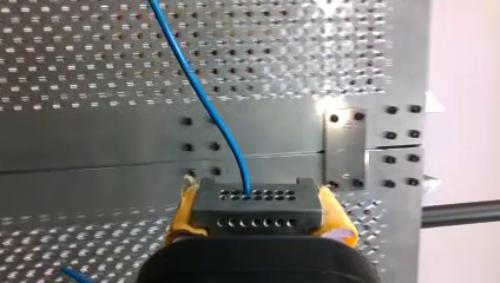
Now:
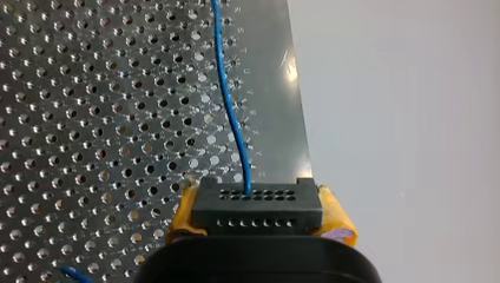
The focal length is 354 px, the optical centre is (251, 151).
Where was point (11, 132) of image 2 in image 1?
out of view
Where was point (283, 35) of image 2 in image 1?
out of view
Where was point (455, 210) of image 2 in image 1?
out of view
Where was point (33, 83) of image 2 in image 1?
out of view
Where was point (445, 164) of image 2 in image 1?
out of view
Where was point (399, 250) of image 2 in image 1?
[479, 108]
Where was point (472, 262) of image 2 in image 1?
out of view
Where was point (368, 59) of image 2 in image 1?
out of view
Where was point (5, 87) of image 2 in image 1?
out of view
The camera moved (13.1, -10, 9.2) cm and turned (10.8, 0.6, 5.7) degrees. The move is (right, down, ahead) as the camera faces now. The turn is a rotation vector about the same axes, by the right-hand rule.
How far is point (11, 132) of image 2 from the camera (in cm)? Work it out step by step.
Same point in image 1: out of view, so can't triangulate
Estimated depth ~ 31.4 cm
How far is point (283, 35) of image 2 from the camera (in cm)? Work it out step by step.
Same point in image 1: out of view, so can't triangulate
Estimated depth ~ 34.6 cm
